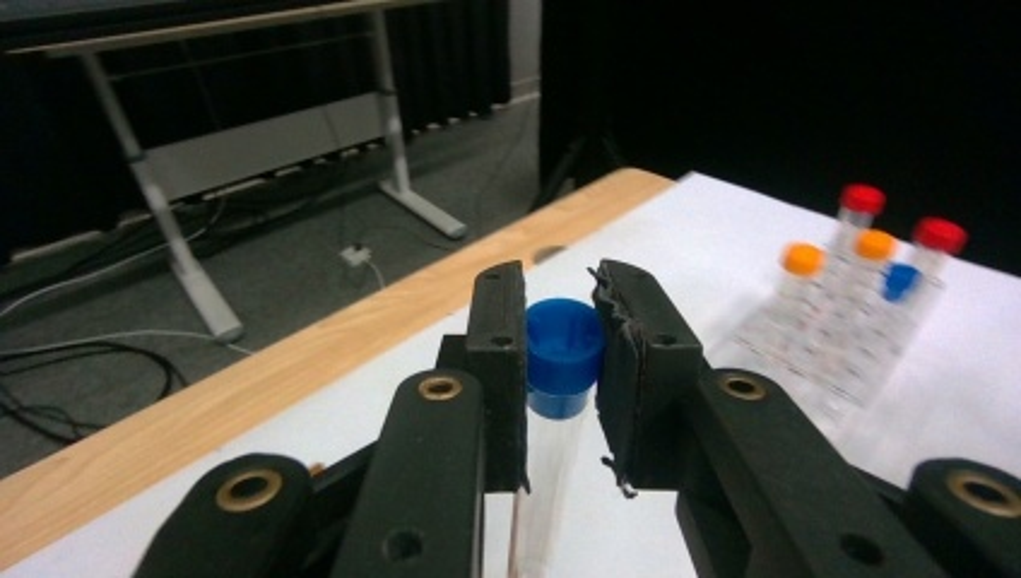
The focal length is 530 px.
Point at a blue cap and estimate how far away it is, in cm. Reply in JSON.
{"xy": [564, 328], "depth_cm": 9.1}
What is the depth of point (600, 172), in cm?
163.3
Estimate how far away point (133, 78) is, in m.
1.505
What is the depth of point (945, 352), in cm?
40.4
